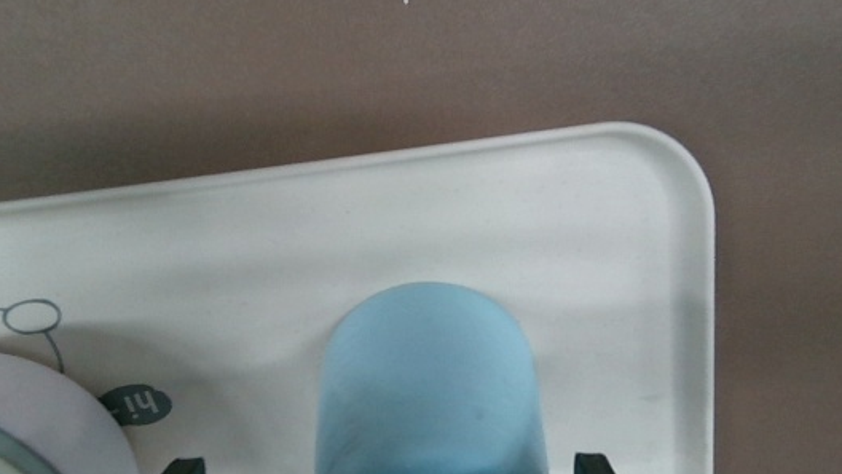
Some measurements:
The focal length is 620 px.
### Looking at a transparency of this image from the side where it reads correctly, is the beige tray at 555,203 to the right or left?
Right.

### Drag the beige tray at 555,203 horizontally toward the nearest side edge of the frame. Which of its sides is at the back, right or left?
Left.

